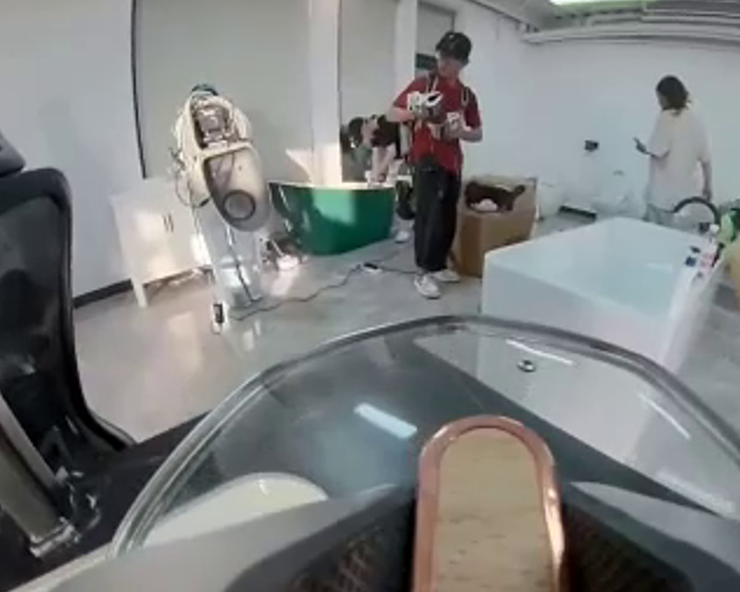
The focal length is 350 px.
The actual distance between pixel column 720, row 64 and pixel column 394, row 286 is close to 4.15 metres.
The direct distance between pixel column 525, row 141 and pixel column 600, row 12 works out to 1.98 metres.
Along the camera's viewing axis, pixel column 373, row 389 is 0.36 metres out.
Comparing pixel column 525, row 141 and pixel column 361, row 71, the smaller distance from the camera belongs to pixel column 361, row 71.
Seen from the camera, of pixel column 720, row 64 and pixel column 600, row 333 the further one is pixel column 720, row 64.
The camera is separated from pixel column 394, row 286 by 2.40 metres.
